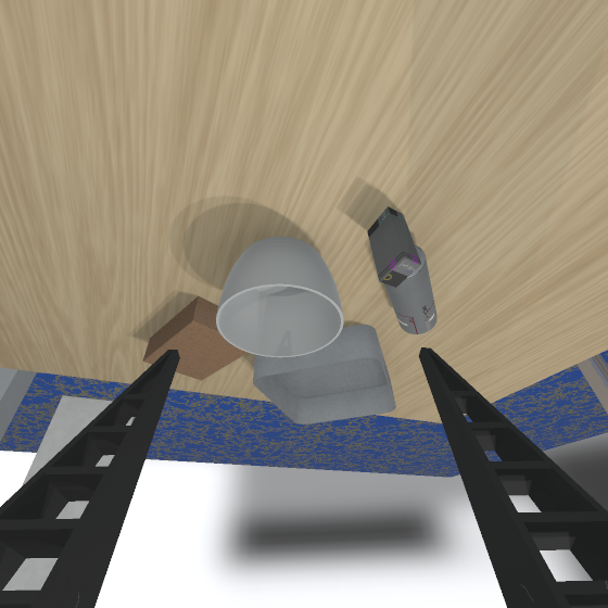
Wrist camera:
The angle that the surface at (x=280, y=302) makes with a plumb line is 20 deg.
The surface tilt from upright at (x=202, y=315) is 0 deg.
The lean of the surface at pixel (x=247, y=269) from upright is 6 deg.
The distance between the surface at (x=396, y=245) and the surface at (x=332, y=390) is 47 centimetres.
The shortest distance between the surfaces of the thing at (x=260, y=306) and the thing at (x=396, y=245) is 5 centimetres.
